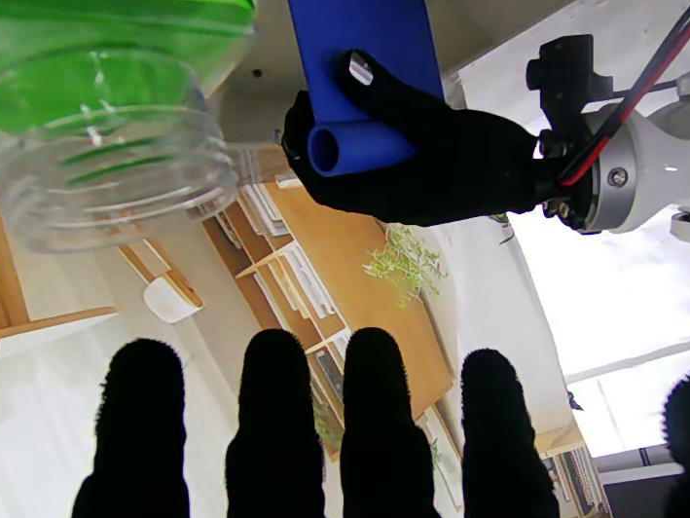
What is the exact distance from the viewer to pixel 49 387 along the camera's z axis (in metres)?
0.46

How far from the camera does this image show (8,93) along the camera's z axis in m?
0.10

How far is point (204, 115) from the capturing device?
117 millimetres

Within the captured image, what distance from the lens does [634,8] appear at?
0.51 metres

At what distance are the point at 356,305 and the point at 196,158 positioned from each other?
1.916 feet

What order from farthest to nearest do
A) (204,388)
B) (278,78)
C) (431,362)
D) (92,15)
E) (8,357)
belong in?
(431,362) > (204,388) > (8,357) > (278,78) > (92,15)

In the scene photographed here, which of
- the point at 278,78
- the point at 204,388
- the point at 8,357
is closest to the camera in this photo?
the point at 278,78

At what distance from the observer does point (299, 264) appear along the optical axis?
670 millimetres

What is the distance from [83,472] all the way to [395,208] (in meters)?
0.33

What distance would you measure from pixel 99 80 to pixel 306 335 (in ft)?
1.73

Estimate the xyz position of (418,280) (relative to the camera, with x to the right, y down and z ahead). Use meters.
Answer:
(0.113, 0.033, 0.790)

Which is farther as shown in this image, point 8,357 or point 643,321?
point 643,321

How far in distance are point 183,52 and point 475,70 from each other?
0.48 meters

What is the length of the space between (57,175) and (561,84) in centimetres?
27.7

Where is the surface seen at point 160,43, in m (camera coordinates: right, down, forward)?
(-0.036, -0.042, 0.111)

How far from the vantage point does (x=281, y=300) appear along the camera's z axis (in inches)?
24.73

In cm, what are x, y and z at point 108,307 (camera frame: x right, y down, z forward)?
(-21.4, 4.5, 51.6)

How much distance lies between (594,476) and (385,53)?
3.155ft

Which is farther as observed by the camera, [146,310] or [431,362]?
[431,362]

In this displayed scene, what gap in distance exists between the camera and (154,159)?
105mm

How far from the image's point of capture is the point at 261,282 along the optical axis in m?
0.62

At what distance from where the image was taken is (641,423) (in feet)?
5.34

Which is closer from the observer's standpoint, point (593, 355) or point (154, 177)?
point (154, 177)
